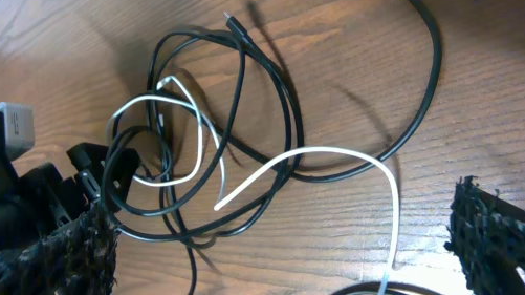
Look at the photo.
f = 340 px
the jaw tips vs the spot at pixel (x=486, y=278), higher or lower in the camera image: Higher.
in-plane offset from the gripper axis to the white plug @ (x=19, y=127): Left: 21.7 cm and down: 6.8 cm.
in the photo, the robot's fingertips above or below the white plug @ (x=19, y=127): Below.
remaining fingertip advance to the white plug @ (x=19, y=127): 18.3 cm.
